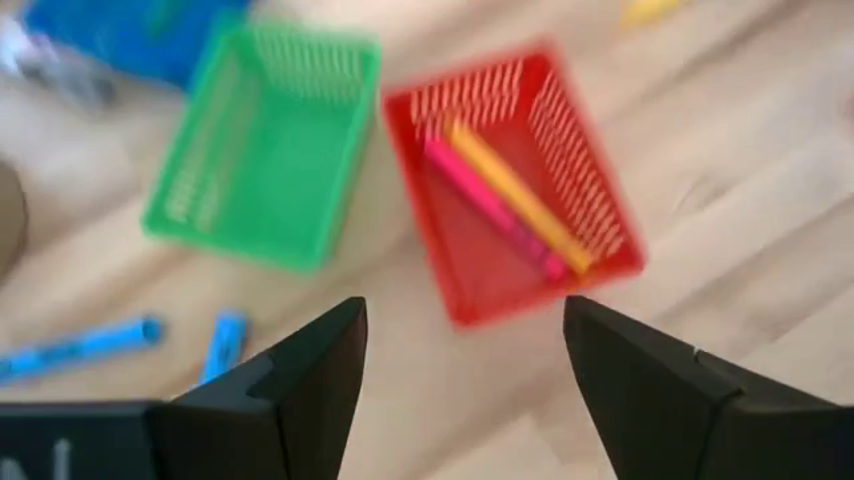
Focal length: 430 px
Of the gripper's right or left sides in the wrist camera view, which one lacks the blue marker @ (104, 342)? right
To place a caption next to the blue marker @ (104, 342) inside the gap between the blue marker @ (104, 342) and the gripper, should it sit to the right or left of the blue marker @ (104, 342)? right
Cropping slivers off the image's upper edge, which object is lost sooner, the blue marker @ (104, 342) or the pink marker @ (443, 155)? the pink marker
